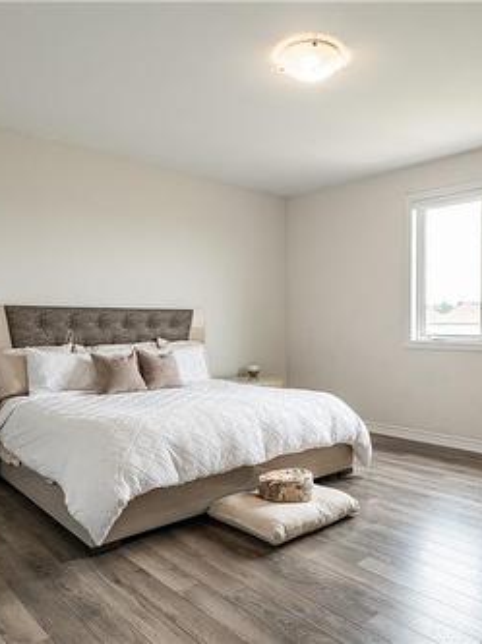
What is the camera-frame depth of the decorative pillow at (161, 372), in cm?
395.5
